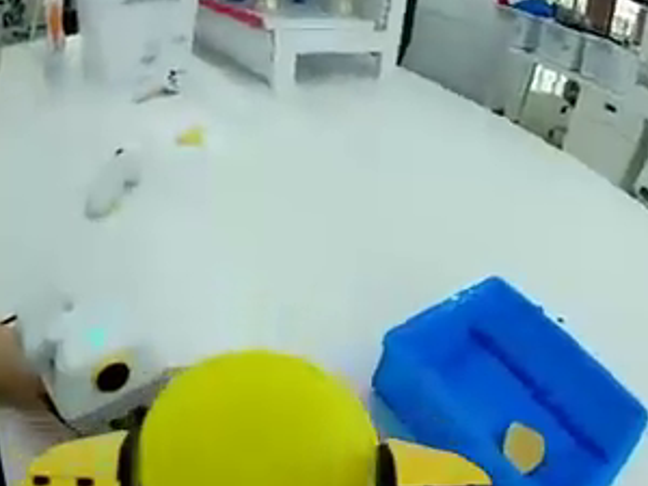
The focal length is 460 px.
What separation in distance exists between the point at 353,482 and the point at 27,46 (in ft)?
5.591

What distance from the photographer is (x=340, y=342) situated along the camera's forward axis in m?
0.453

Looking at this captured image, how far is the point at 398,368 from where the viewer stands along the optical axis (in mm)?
362

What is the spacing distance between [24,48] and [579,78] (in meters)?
2.616

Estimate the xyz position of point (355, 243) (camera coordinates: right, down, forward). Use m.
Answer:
(0.041, 0.000, 0.589)

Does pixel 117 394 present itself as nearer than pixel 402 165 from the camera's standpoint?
Yes

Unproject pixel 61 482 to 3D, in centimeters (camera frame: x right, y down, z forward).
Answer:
(-4.9, 4.9, 7.0)

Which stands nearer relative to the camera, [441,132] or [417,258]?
[417,258]

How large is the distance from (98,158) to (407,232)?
1.626 ft

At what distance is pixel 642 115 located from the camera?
1.832 meters

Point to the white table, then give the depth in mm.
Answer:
(299, 234), 587 mm

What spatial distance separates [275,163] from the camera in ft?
2.404

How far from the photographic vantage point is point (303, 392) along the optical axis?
0.105m

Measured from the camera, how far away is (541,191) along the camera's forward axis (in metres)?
0.816

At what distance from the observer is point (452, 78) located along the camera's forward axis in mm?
2810

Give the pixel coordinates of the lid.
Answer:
(258, 463)

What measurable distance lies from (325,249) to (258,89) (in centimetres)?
59.5

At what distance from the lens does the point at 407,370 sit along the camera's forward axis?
0.353 metres

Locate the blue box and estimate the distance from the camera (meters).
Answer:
[506, 424], 0.390 meters

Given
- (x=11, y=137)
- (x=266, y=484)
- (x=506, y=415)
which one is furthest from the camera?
(x=11, y=137)
